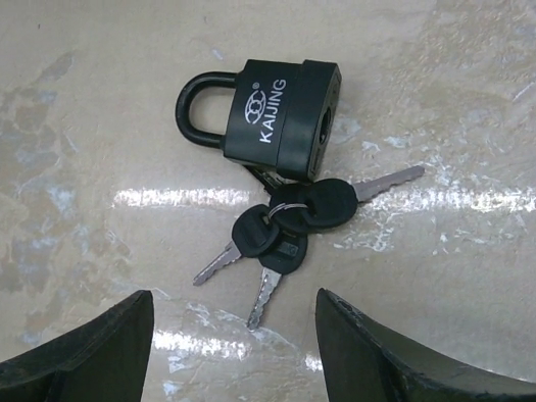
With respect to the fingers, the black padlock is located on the right.
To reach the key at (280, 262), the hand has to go right.
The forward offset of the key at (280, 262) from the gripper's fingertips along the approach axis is 51 mm.
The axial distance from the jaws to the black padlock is 96 mm.
